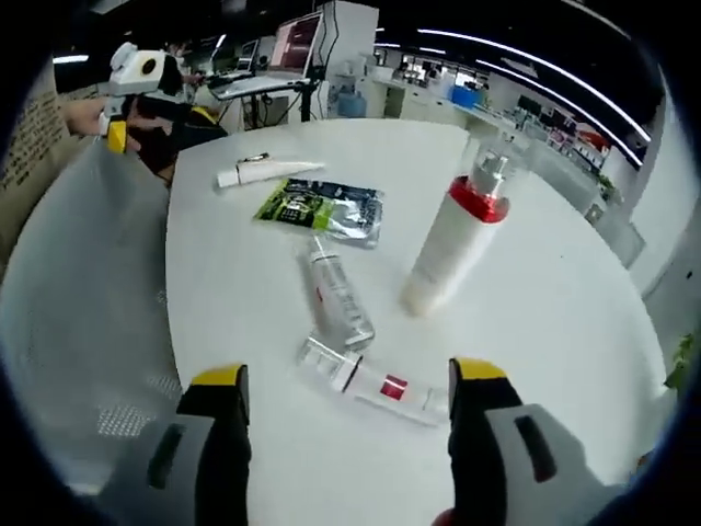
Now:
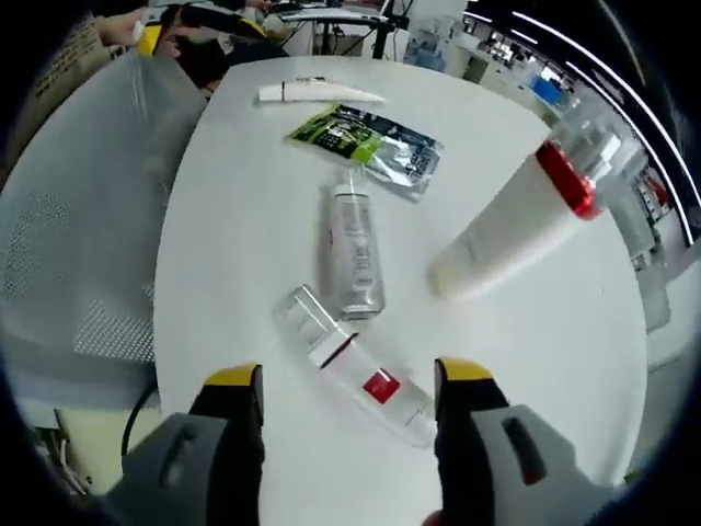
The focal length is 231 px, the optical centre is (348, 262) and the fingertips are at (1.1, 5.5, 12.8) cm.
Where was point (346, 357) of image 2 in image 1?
[359, 378]
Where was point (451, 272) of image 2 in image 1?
[418, 293]
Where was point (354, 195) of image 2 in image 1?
[326, 258]
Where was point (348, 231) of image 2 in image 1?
[331, 287]
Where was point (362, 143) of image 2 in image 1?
[317, 210]
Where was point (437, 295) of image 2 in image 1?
[413, 314]
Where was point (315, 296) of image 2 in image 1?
[321, 341]
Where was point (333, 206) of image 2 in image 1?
[313, 271]
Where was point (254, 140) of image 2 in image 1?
[226, 227]
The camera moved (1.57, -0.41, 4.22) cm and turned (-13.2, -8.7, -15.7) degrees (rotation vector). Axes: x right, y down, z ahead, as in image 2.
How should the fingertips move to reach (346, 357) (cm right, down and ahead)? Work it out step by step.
In image 1: (359, 378)
Lens distortion: too large to triangulate
Depth by eye ≈ 11.0 cm
Right of the camera ≈ -0.1 cm
Down from the camera ≈ 4.8 cm
Offset = (right, down, depth) - fingertips = (-0.1, 4.8, 11.0) - (1.1, 5.5, 12.8) = (-1.2, -0.7, -1.8) cm
Would closing now pinch that exact spot? yes
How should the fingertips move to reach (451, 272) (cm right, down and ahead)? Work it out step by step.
In image 1: (418, 293)
Lens distortion: small
Corrected for the turn = (418, 293) rotated by (13.2, 8.7, 15.7) degrees = (452, 264)
Disparity in y = 264 - 272 = -8 px, too small to triangulate
Depth by eye ≈ 14.4 cm
Right of the camera ≈ 6.9 cm
Down from the camera ≈ 0.7 cm
Offset = (right, down, depth) - fingertips = (6.9, 0.7, 14.4) - (1.1, 5.5, 12.8) = (5.8, -4.8, 1.6) cm
Would closing now pinch that exact spot? no
